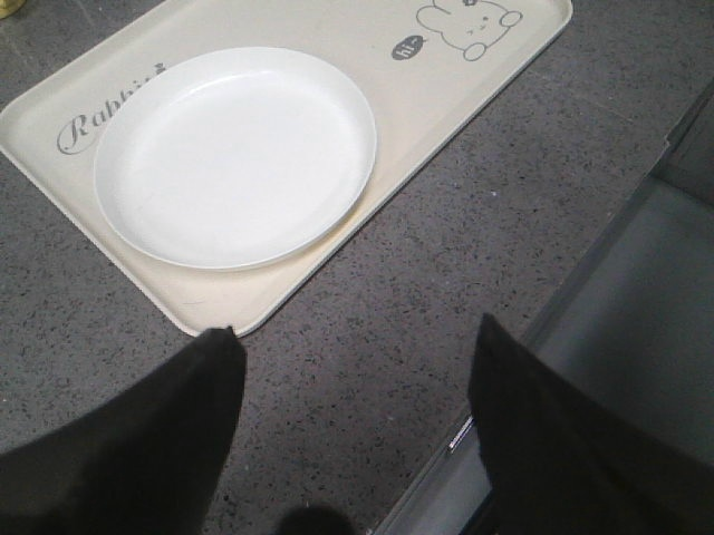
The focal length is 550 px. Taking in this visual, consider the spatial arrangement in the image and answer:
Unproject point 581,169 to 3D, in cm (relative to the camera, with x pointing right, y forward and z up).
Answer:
(14.5, 35.6, 4.7)

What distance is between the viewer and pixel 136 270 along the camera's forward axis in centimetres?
33.3

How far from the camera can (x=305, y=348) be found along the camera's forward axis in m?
0.307

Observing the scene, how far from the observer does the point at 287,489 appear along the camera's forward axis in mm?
271

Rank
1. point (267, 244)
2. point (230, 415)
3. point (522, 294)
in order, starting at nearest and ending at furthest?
point (230, 415)
point (522, 294)
point (267, 244)

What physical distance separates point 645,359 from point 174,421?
3.612 feet

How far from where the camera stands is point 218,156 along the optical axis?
37.5 cm

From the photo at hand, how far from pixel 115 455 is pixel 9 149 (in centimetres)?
38.8

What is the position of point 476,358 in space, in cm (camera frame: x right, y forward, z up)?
(2.6, 12.0, -2.5)

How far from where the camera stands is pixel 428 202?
351 mm

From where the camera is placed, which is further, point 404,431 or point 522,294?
point 522,294

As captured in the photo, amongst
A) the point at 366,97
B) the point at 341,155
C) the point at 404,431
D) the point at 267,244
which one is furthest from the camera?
the point at 366,97

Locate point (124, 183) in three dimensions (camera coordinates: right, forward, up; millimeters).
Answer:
(-154, 363, 39)

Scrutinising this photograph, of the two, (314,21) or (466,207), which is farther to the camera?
(314,21)

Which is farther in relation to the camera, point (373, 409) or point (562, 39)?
point (562, 39)

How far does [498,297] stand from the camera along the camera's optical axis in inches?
12.41

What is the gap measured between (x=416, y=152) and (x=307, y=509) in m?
0.225

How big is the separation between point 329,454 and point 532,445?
20.7 centimetres

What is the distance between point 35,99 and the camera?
1.336ft

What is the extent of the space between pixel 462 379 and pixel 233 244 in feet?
0.516

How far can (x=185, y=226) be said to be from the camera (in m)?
0.347

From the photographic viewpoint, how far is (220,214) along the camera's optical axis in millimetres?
350

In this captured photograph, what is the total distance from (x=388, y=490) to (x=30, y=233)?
27.5cm
